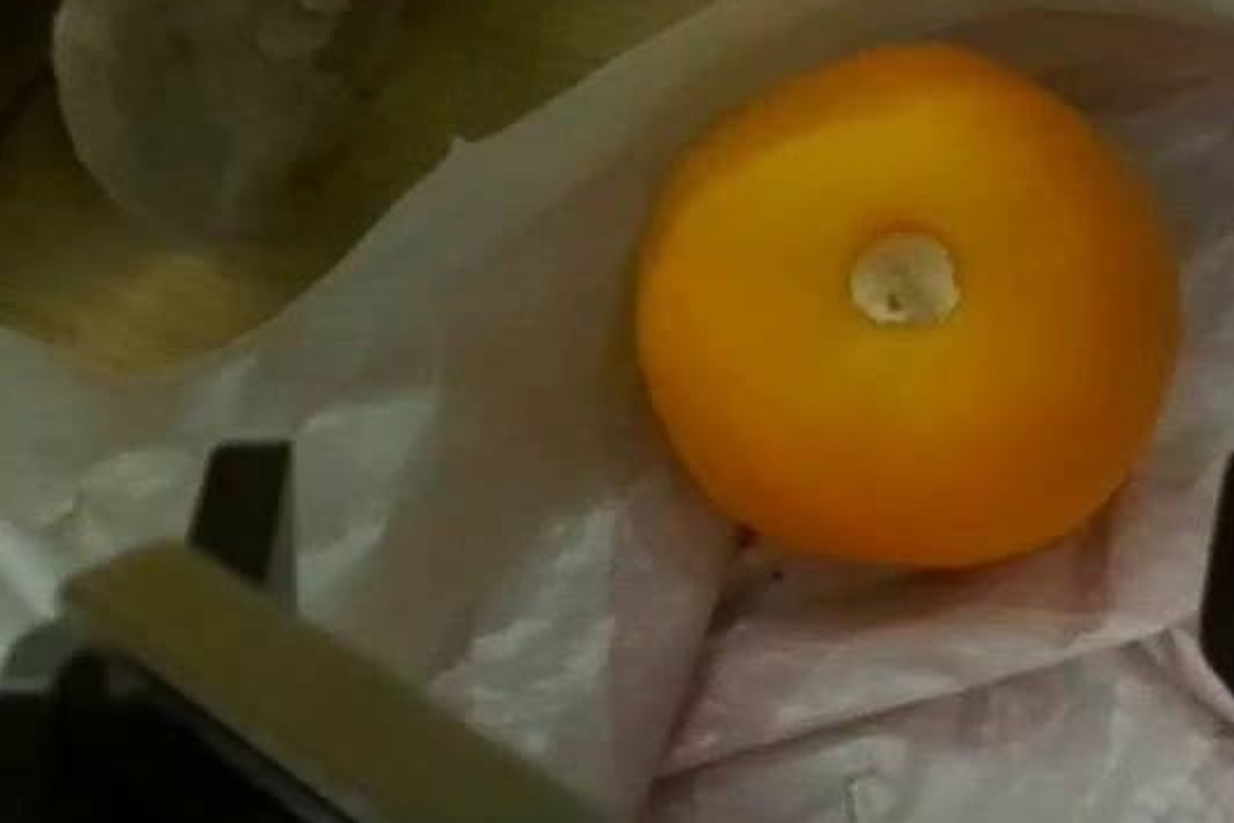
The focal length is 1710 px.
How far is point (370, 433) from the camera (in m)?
0.252
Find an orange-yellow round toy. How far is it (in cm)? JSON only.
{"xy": [910, 328], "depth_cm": 22.8}
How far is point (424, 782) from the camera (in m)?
0.092
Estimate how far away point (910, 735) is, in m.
0.265
